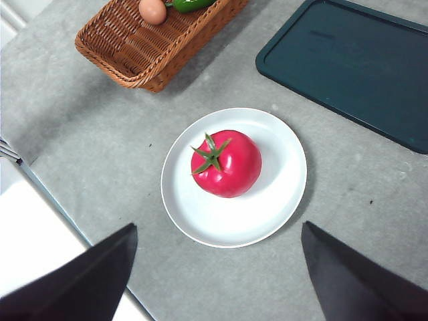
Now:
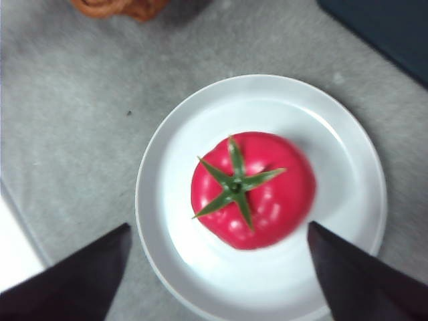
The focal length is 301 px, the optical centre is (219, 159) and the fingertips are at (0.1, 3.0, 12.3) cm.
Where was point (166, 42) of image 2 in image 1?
[171, 102]
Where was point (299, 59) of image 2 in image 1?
[252, 100]
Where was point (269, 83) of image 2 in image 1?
[235, 112]
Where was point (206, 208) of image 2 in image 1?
[197, 170]
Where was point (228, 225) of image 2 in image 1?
[212, 179]
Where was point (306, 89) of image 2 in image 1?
[255, 111]
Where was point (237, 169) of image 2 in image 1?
[211, 148]
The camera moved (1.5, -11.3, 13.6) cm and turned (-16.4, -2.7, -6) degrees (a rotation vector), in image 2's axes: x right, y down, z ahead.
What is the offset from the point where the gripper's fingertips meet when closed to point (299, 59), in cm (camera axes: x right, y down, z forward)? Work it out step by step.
In image 1: (252, 100)
Lens distortion: small
With the camera's turn undone = (252, 100) rotated by (16.4, 2.7, 6) degrees = (282, 7)
Parallax in y = 7 - 59 = -52 px
Pixels from centre = 7 - 159 = -152 px
Depth = (focal length * move down - pixels from centre * move ahead) / parallax = (301 * (-11.3) - (-152) * 13.6) / (-52) = (-3401.3 - (-2067.2)) / (-52) = -1334.1 / (-52) = 25.7 cm
Right of the camera = (x - centre x) * depth / focal length = (299 - 219) * 25.7 / 301 = 6.8 cm
Down from the camera = (y - centre y) * depth / focal length = (59 - 159) * 25.7 / 301 = -8.5 cm
Offset = (right, down, depth) - fingertips = (6.8, -8.5, 25.7) - (0.1, 3.0, 12.3) = (6.7, -11.5, 13.4) cm
Between the fingers? no
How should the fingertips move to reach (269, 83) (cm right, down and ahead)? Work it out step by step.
In image 1: (235, 112)
Lens distortion: small
With the camera's turn undone = (235, 112) rotated by (16.4, 2.7, 6) degrees = (262, 20)
Parallax in y = 20 - 83 = -63 px
Pixels from centre = 20 - 159 = -139 px
Depth = (focal length * move down - pixels from centre * move ahead) / parallax = (301 * (-11.3) - (-139) * 13.6) / (-63) = (-3401.3 - (-1890.4)) / (-63) = -1510.9 / (-63) = 24.0 cm
Right of the camera = (x - centre x) * depth / focal length = (269 - 219) * 24.0 / 301 = 4.0 cm
Down from the camera = (y - centre y) * depth / focal length = (83 - 159) * 24.0 / 301 = -6.1 cm
Offset = (right, down, depth) - fingertips = (4.0, -6.1, 24.0) - (0.1, 3.0, 12.3) = (3.9, -9.1, 11.7) cm
Between the fingers? no
